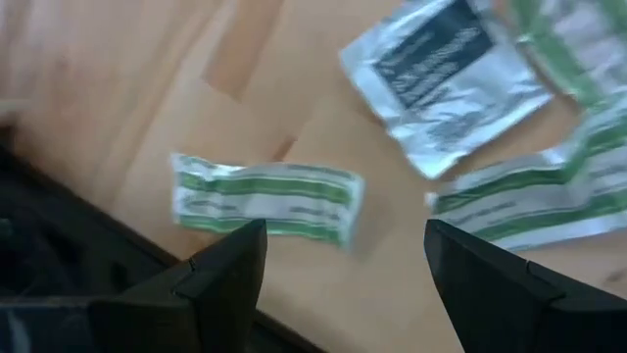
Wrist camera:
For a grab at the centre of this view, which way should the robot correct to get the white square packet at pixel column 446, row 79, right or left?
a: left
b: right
b
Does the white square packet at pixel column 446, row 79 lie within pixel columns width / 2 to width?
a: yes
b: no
a
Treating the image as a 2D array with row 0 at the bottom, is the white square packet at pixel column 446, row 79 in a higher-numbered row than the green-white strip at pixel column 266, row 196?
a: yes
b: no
a
